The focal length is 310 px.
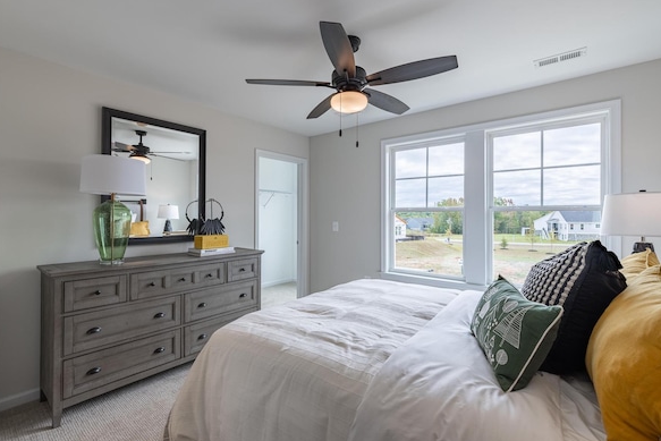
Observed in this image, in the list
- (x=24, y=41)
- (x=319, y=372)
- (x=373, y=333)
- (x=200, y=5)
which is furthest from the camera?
(x=24, y=41)

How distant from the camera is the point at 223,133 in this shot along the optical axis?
11.3ft

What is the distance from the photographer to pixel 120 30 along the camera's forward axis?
192cm

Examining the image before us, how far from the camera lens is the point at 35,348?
7.45 ft

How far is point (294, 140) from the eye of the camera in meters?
4.27

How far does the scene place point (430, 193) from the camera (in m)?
3.57

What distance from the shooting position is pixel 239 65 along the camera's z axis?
7.79 feet

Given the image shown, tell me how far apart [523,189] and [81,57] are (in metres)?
3.90

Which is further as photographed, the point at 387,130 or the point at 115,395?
the point at 387,130

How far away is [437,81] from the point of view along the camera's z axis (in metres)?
2.68

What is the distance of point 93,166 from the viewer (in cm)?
216

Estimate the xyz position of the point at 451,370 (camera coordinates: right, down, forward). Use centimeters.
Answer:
(41, 50, 105)

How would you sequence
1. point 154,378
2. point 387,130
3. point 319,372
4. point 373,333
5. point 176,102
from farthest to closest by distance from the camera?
point 387,130
point 176,102
point 154,378
point 373,333
point 319,372

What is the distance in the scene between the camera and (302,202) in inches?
176

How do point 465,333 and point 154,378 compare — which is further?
point 154,378

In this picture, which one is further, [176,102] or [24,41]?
[176,102]

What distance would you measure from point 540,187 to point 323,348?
2.74 m

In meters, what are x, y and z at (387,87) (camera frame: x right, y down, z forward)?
(0.51, -1.20, 2.77)

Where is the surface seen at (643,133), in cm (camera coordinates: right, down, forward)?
(242, -68, 239)

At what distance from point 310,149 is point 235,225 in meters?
1.64

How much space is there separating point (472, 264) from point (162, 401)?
2974 mm

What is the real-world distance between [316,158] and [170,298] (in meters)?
2.69

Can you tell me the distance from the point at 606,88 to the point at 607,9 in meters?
1.03
